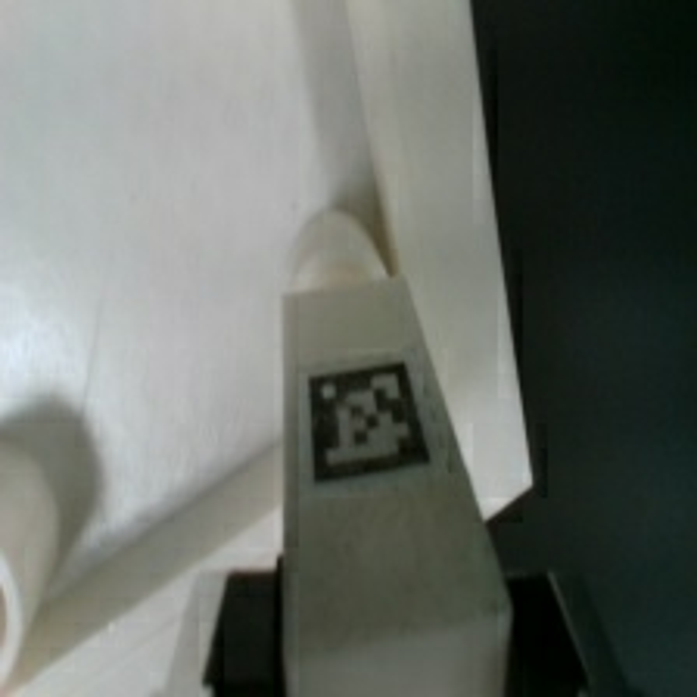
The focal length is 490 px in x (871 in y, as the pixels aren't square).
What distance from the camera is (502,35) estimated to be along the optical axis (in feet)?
0.492

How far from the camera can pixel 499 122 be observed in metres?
0.155

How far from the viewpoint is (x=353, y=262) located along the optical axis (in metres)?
0.137

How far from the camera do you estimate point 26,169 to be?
14.0cm

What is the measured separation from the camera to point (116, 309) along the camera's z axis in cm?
14.9

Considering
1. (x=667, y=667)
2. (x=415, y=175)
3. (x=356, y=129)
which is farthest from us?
(x=667, y=667)

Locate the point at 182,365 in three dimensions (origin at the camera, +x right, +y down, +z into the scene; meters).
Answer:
(-0.054, 0.004, 0.155)

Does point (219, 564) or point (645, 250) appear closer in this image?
point (219, 564)

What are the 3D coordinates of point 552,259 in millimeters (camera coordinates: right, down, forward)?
(66, -16, 165)

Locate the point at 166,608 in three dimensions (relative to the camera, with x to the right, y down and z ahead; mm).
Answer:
(-54, 43, 141)

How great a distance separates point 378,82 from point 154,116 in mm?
66

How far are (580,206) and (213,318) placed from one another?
12.1 centimetres

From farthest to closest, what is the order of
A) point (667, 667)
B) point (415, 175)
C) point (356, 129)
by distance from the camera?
1. point (667, 667)
2. point (356, 129)
3. point (415, 175)

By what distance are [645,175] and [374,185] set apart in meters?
0.091

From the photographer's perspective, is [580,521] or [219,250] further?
[580,521]

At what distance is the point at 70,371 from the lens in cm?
15.1

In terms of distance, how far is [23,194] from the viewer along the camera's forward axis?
0.462 ft

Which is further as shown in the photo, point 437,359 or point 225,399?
point 225,399

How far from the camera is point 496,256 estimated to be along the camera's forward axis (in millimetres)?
133

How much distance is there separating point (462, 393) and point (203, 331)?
0.261 ft

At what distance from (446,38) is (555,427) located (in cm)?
9.4

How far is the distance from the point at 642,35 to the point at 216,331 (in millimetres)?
144

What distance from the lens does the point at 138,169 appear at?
14.3 cm
